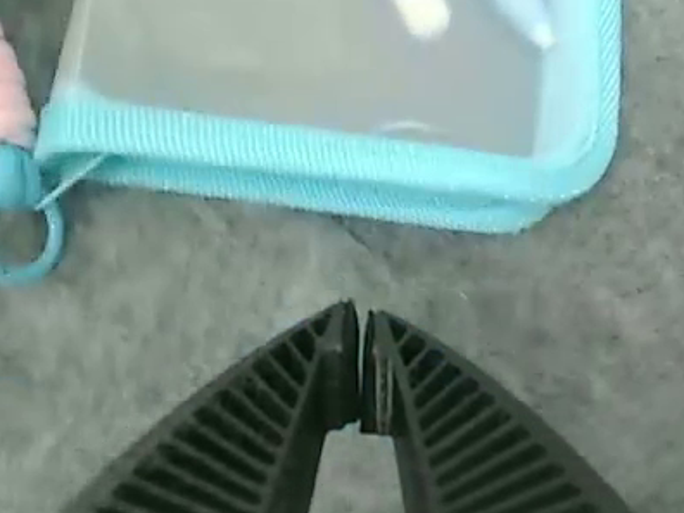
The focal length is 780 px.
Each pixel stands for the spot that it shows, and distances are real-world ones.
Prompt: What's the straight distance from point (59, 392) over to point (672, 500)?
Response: distance from point (59, 392) to point (672, 500) is roughly 13.9 cm

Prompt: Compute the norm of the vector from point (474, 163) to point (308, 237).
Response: Measured point to point, point (474, 163) and point (308, 237) are 4.3 cm apart.

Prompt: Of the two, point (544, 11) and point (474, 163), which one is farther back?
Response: Seen from the camera, of point (544, 11) and point (474, 163) the further one is point (544, 11).

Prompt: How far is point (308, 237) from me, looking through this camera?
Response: Looking through the camera, point (308, 237) is about 18.2 cm away.

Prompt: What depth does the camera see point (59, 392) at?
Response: Measured from the camera, point (59, 392) is 17.4 cm away.

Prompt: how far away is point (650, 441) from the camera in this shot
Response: Seen from the camera, point (650, 441) lies at a depth of 18.0 cm.

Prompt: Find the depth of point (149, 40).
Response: Point (149, 40) appears at a camera distance of 18.7 cm.

